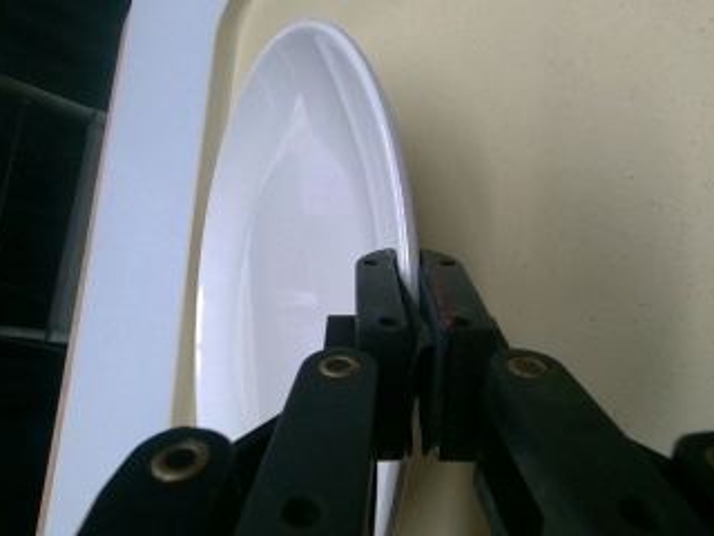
Could you estimate how far the beige tray seen at (608,202) is from the camera in centimetres? No need to be exact. Spell it out.
Answer: sixteen centimetres
Distance of the spot at pixel (697,369) from the lens in centimetres? No need to be exact. Spell it out.
Answer: thirteen centimetres
Please tell me the depth of the spot at pixel (712,130) as seen from the camera. (Unit: centimetres) No need to be exact. Spell it out.
Answer: fourteen centimetres
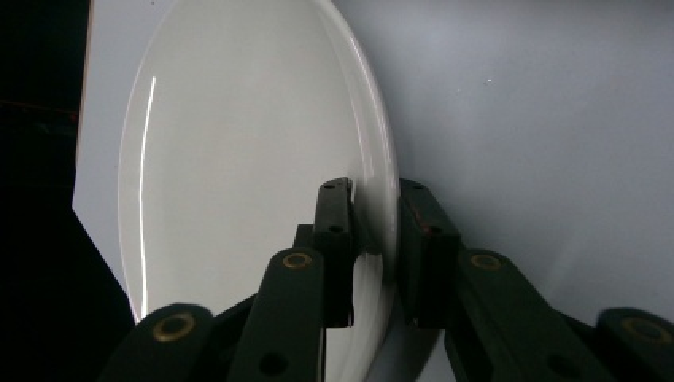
Could you estimate how far the spot at pixel (571,183) is from the camera in centimetres? No need to be exact. Spell it out.
Answer: ten centimetres
Distance of the spot at pixel (533,89) from the lens in centimetres? No need to be exact. Spell it out.
Answer: eleven centimetres
Please tell me the depth of the spot at pixel (649,187) as seen from the camera. (Unit: centimetres) No need to be exact. Spell it out.
Answer: nine centimetres
